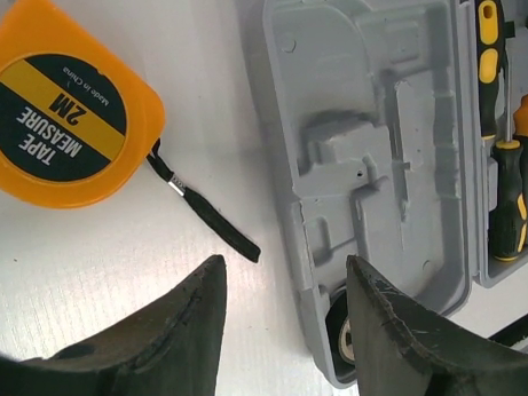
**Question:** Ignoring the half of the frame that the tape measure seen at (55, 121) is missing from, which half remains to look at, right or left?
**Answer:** left

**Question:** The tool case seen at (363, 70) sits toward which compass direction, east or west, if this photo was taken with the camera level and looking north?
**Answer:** east

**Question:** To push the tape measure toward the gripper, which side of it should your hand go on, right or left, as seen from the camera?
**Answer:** left

